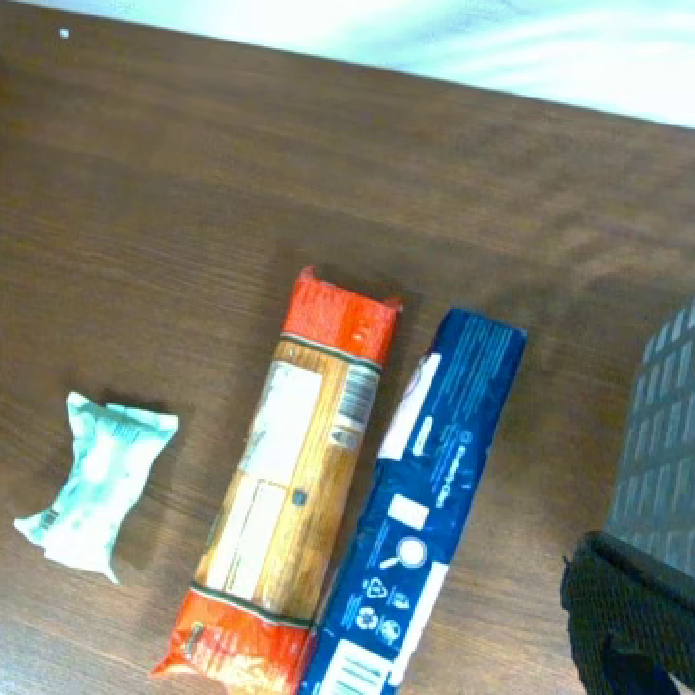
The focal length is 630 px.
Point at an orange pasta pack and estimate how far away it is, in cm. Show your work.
Position in the image: (253, 595)
Edge pixels: (236, 473), (340, 511)
Size in the image = sqrt((340 - 236)^2 + (511 - 473)^2) = 111 px
Actual size ≈ 7.5 cm
Distance = focal length * actual size / size in the image = 630 * 7.5 / 111 = 42.6 cm
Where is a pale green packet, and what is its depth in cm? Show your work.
Position in the image: (120, 435)
Edge pixels: (61, 563), (123, 405)
Size in the image = sqrt((123 - 61)^2 + (563 - 405)^2) = 170 px
Actual size ≈ 11.7 cm
Distance = focal length * actual size / size in the image = 630 * 11.7 / 170 = 43.4 cm
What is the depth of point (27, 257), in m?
0.536
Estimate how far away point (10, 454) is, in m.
0.487
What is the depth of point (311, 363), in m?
0.443
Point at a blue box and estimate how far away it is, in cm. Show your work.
Position in the image: (443, 427)
Edge pixels: (369, 496), (461, 529)
Size in the image = sqrt((461 - 369)^2 + (529 - 496)^2) = 98 px
Actual size ≈ 5.8 cm
Distance = focal length * actual size / size in the image = 630 * 5.8 / 98 = 37.3 cm
